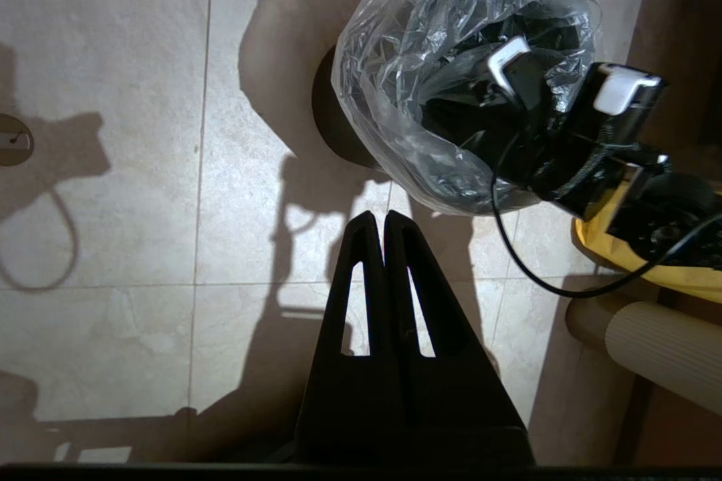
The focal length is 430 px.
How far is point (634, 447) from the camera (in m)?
1.146
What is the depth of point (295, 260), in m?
0.689
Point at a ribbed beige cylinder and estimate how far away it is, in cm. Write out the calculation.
Location: (682, 358)
Opposite edges: (681, 396), (716, 326)
Apparent size = √((716 − 681)² + (396 − 326)²) = 78 px
Physical size ≈ 14.6 cm
Distance from the camera = focal length × physical size ÷ apparent size = 430 × 14.6 ÷ 78 = 80.5 cm
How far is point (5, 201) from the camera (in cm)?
52.0
